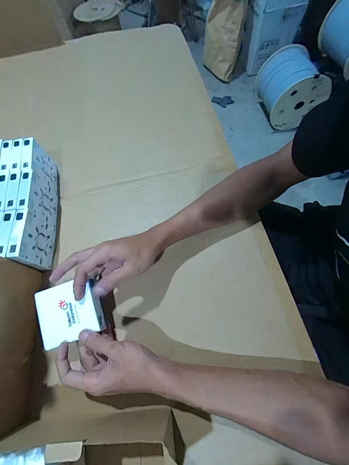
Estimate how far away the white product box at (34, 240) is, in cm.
37.9
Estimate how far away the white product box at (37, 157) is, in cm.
44.8
